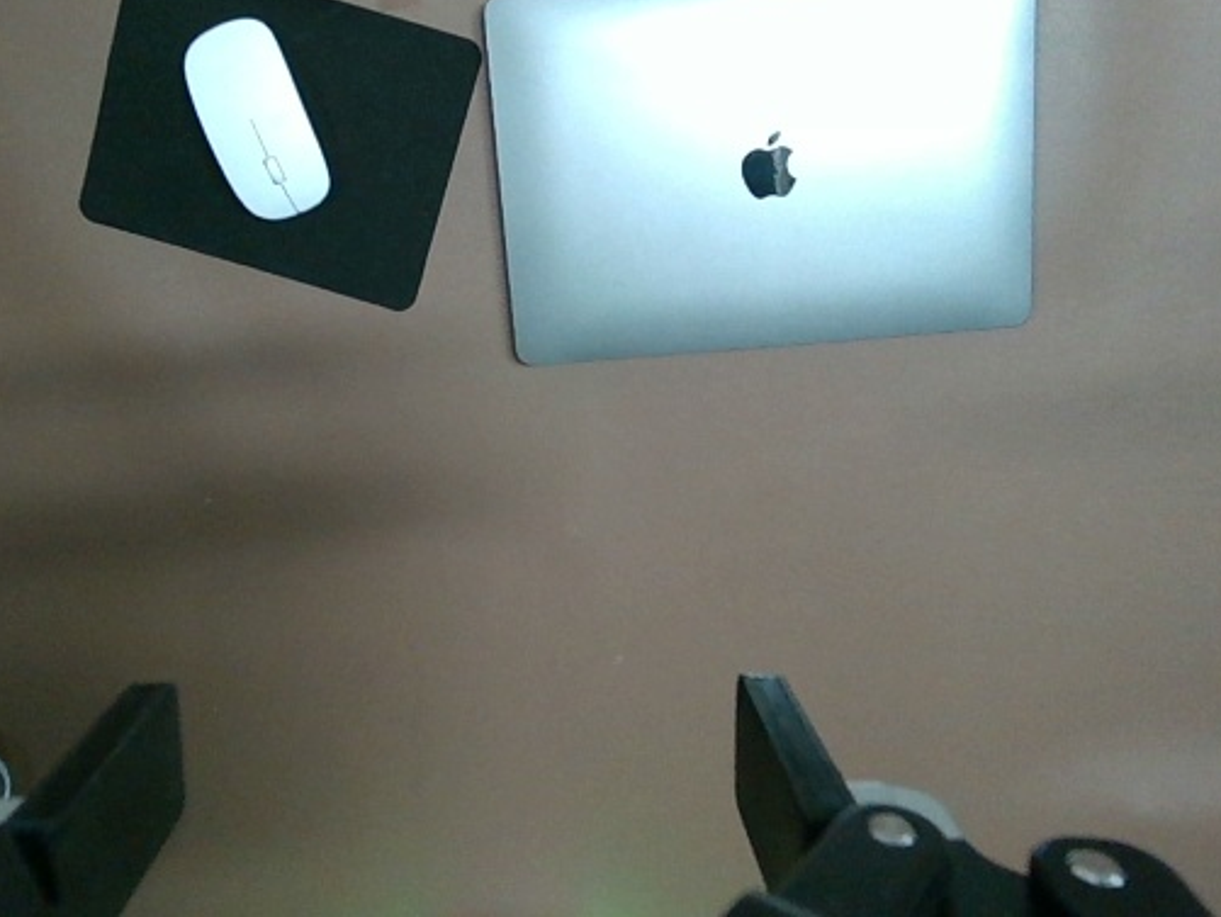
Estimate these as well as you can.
Which way, rightward or leftward in the camera's view, must the white mouse be slid to knock into the silver-grey laptop?
rightward

If the image were rotated 90 degrees counterclockwise, would the white mouse be below or above the silver-grey laptop?
below

Suppose the silver-grey laptop exactly fills one box and the white mouse exactly fills another. Which box holds the silver-grey laptop, the smaller box or the bigger box?
the bigger box

If the robot must push one through a tight opening, which is the riskier choice, the silver-grey laptop or the white mouse?
the silver-grey laptop

